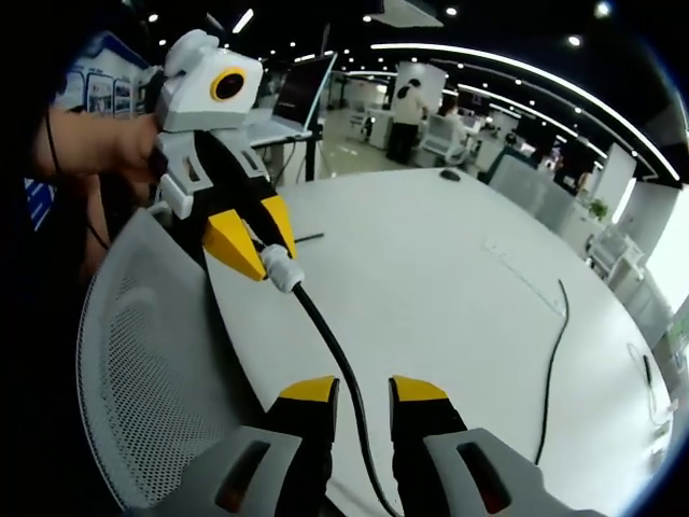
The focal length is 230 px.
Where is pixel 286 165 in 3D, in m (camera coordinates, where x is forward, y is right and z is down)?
(1.896, -0.633, -0.956)

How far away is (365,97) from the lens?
441.7cm

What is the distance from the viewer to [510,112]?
3776 millimetres

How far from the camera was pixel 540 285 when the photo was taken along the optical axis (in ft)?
1.478

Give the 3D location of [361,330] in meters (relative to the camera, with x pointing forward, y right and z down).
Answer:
(0.309, 0.008, 0.086)

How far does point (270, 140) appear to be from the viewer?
1.606 feet

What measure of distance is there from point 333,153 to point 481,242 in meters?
3.455

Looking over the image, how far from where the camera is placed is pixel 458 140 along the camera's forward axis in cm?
248.2

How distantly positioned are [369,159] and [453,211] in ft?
10.270

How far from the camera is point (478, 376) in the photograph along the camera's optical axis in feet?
0.884

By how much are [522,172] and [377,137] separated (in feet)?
11.497

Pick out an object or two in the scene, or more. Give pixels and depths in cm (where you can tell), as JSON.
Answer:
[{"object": "cable", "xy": [329, 346]}, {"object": "gland", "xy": [283, 267], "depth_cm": 12.0}]

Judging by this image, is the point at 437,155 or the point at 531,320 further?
the point at 437,155

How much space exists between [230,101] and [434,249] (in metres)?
0.456

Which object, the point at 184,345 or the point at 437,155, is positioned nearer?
the point at 184,345

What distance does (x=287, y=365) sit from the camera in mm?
255

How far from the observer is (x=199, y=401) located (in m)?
0.173

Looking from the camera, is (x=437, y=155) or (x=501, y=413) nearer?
(x=501, y=413)
